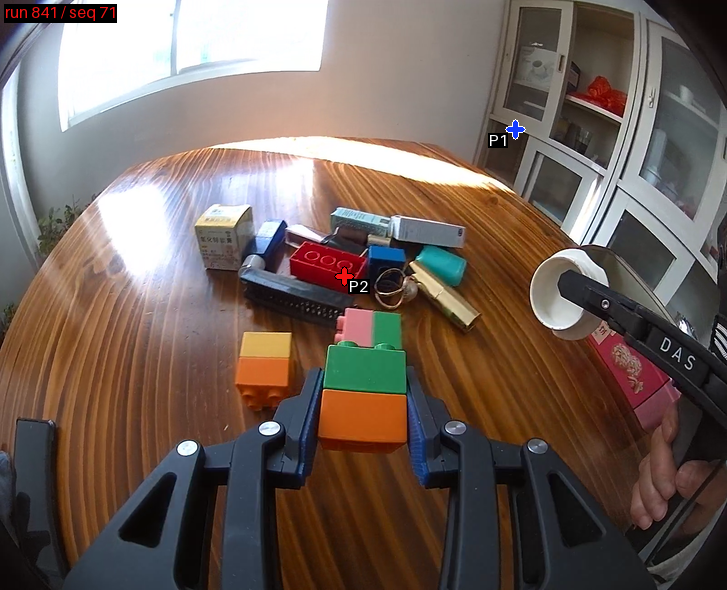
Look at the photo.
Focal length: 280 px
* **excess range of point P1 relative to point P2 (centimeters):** 91
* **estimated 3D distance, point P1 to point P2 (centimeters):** 158
